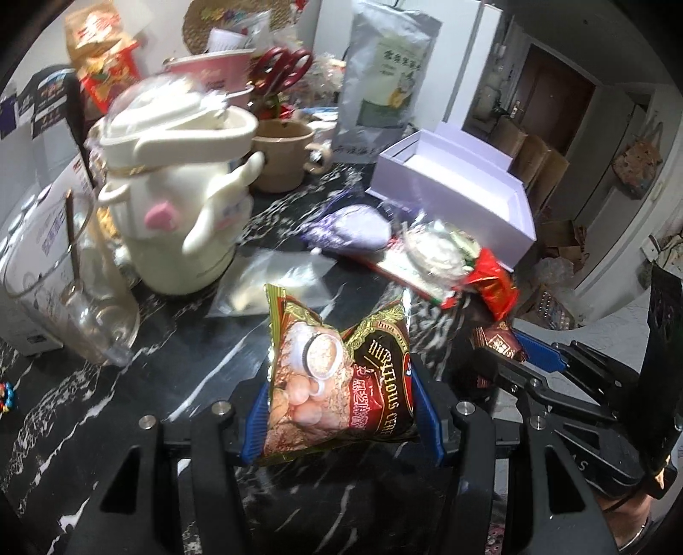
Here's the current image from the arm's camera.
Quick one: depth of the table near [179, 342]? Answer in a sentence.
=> The z-distance from the camera to the table near [179, 342] is 16.9 centimeters.
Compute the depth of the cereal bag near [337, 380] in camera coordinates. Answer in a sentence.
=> The depth at the cereal bag near [337, 380] is 8.3 centimeters.
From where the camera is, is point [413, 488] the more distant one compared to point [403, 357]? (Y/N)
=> Y
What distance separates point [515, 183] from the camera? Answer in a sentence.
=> Point [515, 183] is at a depth of 37.7 centimeters.
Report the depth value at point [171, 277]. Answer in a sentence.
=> Point [171, 277] lies at roughly 16.0 centimeters from the camera.
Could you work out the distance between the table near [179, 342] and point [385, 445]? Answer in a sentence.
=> Between the table near [179, 342] and point [385, 445], the distance is 16.6 centimeters.
